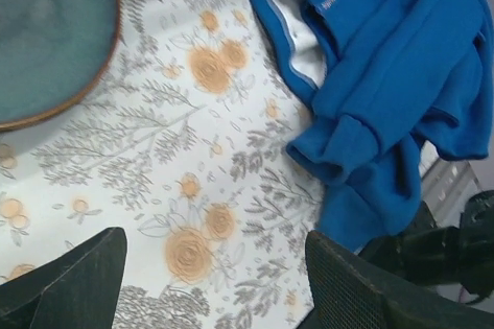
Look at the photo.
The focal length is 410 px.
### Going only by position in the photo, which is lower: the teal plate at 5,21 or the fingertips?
the fingertips

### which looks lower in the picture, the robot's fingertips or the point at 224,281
the point at 224,281

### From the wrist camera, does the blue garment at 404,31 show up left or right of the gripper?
right

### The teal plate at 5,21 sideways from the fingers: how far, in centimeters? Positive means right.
-13.1

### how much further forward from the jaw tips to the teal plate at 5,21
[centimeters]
16.0

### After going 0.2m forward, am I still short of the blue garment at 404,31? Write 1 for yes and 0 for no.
1

